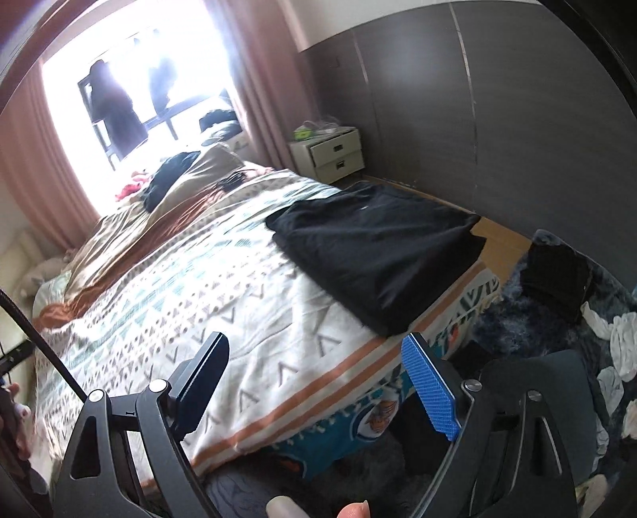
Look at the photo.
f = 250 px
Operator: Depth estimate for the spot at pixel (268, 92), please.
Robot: 153.8cm
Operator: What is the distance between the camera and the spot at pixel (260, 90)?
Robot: 145.7cm
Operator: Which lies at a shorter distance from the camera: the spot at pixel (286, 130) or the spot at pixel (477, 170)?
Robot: The spot at pixel (477, 170)
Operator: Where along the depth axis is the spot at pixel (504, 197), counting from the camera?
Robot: 100.5cm
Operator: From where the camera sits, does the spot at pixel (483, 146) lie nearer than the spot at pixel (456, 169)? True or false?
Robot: True
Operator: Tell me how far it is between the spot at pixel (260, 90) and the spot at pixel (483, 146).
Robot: 152.1cm
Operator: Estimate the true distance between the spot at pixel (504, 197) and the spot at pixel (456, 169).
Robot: 32.5cm
